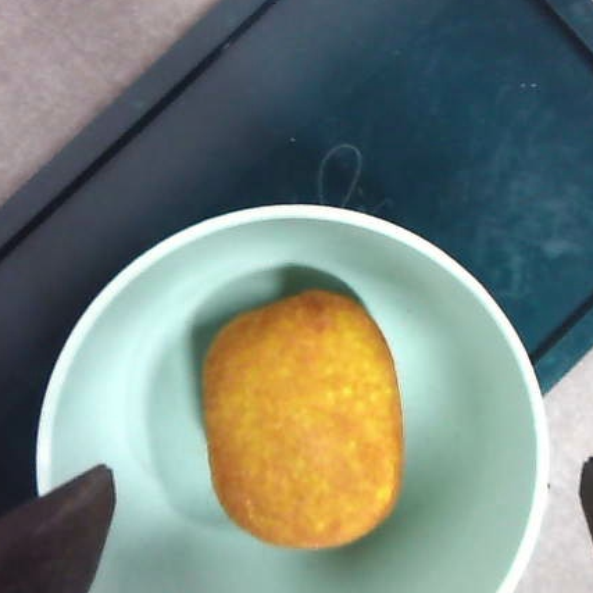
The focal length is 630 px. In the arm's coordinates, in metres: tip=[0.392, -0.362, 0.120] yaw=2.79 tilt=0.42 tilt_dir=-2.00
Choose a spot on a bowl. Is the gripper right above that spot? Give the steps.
Bowl: at (188, 586)
Where the gripper would land: (349, 451)
Error right in the image ≈ -0.045 m
Error up in the image ≈ -0.039 m
Image right, in the arm's axes = (cos(yaw), sin(yaw)) = (cos(2.79), sin(2.79)) = (-0.939, 0.344)
Image up, in the arm's axes = (-sin(yaw), cos(yaw)) = (-0.344, -0.939)
Move = error right × image right + error up × image up = -0.045 × (-0.939, 0.344) + (-0.039) × (-0.344, -0.939) = (0.056, 0.021) m
New position = tip + move = (0.392, -0.362) + (0.056, 0.021) = (0.448, -0.341) m
Length of the move = √(0.056² + 0.021²) = 0.060 m
Lined up (within 0.02 m)? 0.060 ≥ 0.02, so no
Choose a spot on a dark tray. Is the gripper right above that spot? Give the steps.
Dark tray: at (496, 124)
Where the gripper would land: (349, 451)
Error right in the image ≈ 0.052 m
Error up in the image ≈ 0.103 m
Image right, in the arm's axes = (cos(yaw), sin(yaw)) = (cos(2.79), sin(2.79)) = (-0.939, 0.344)
Image up, in the arm's axes = (-sin(yaw), cos(yaw)) = (-0.344, -0.939)
Move = error right × image right + error up × image up = 0.052 × (-0.939, 0.344) + 0.103 × (-0.344, -0.939) = (-0.084, -0.079) m
New position = tip + move = (0.392, -0.362) + (-0.084, -0.079) = (0.308, -0.441) m
Length of the move = √((-0.084)² + (-0.079)²) = 0.115 m
Lined up (within 0.02 m)? 0.115 ≥ 0.02, so no
